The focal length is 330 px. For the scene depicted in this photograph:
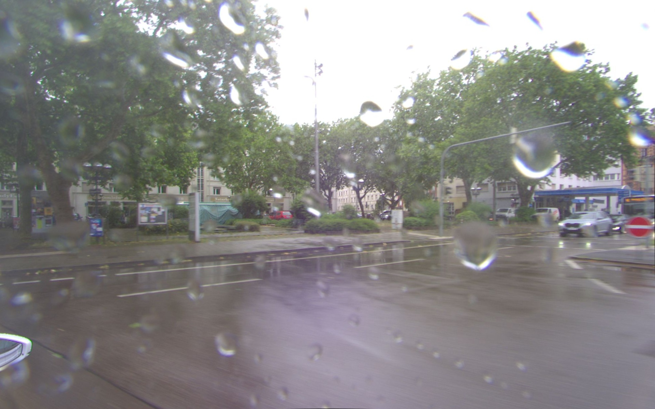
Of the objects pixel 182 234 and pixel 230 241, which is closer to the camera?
pixel 230 241

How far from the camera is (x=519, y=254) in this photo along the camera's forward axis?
40.9 ft

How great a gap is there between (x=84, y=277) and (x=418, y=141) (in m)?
43.3

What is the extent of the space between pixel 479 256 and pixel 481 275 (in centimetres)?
418

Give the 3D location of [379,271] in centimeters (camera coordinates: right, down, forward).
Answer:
(142, 160, 921)

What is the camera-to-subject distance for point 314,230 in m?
22.7

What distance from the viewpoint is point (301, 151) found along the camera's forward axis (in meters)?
63.8

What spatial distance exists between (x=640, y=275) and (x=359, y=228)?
15787 mm

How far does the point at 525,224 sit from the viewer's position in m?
36.4

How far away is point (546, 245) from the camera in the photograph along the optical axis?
15.7 m

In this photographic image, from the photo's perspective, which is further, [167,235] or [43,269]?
[167,235]

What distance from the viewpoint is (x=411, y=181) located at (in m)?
49.4

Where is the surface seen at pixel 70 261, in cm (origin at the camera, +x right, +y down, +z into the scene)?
(-851, 163, 1109)

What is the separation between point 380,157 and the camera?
66.8m

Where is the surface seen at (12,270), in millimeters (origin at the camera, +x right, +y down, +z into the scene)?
(-8986, 1628, 9534)

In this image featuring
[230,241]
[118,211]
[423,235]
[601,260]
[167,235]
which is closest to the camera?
[601,260]

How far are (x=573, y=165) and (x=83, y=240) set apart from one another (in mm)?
44051

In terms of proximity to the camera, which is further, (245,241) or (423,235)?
(423,235)

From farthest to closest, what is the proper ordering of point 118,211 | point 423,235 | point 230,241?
point 118,211 > point 423,235 > point 230,241

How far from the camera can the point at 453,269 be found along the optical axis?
9.46 metres

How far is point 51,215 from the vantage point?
19.9 metres

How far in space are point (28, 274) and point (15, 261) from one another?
238 cm

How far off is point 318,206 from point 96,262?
15695mm
